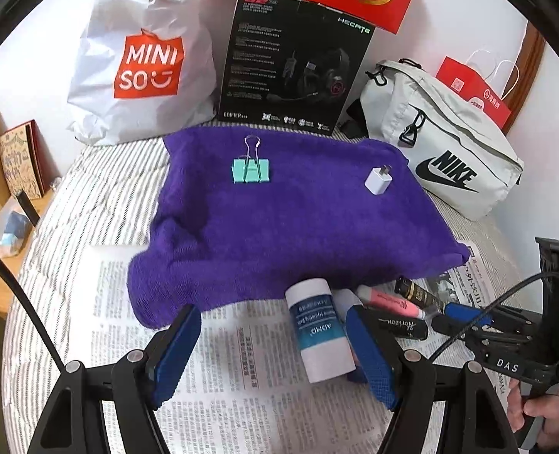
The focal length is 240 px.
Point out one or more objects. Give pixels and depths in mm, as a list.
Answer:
- Miniso bag [142,63]: 196 mm
- black headset box [293,66]: 307 mm
- white-and-teal bottle [322,329]: 151 mm
- green binder clip [250,169]: 268 mm
- white charger plug [377,181]: 309 mm
- purple towel [296,225]: 247 mm

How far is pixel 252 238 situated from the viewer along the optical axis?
0.732 feet

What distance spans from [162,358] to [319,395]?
0.442 feet

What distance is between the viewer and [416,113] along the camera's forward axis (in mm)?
316

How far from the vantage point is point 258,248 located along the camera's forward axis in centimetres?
21.7

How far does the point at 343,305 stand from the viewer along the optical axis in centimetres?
18.0

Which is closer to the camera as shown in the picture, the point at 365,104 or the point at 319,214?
the point at 319,214

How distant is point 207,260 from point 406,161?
1.123ft

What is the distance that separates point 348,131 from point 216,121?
25.8 centimetres

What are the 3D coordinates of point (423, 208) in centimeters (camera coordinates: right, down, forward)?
(21.1, -3.0, 30.3)

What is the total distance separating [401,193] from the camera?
0.339m

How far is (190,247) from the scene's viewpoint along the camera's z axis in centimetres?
17.3

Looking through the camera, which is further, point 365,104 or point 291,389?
point 365,104

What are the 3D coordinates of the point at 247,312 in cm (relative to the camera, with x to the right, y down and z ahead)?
(-2.6, 6.9, 18.1)

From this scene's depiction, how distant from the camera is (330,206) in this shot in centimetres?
28.0

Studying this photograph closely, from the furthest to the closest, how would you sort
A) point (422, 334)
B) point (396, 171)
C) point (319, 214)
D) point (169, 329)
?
point (396, 171)
point (319, 214)
point (422, 334)
point (169, 329)

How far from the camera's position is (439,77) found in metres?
0.379

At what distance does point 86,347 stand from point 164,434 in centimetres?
9.1
